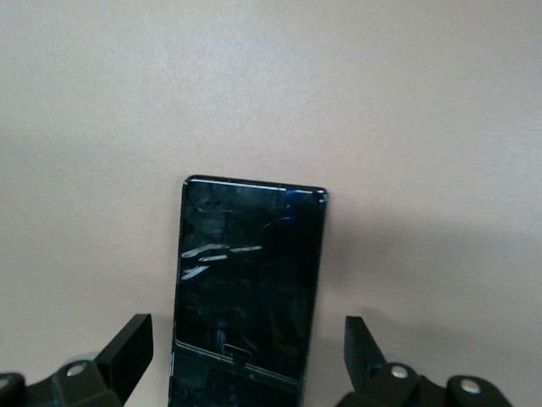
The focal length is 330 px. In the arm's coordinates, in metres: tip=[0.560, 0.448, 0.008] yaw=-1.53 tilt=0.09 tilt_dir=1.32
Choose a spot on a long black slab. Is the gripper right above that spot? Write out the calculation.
Long black slab: pixel (246, 297)
Where the gripper would land: (252, 319)
Offset right in the image ~ -0.004 m
Offset up in the image ~ 0.012 m
Image right, in the arm's axes = (cos(yaw), sin(yaw)) = (cos(-1.53), sin(-1.53)) = (0.041, -0.999)
Image up, in the arm's axes = (-sin(yaw), cos(yaw)) = (0.999, 0.041)
Move = offset right * image right + offset up * image up = -0.004 * (0.041, -0.999) + 0.012 * (0.999, 0.041) = (0.012, 0.004) m
Target = tip + move = (0.560, 0.448) + (0.012, 0.004) = (0.572, 0.452) m
Length of the move = sqrt(0.012**2 + 0.004**2) = 0.013 m
Lined up (within 0.02 m)? 0.013 < 0.02, so yes
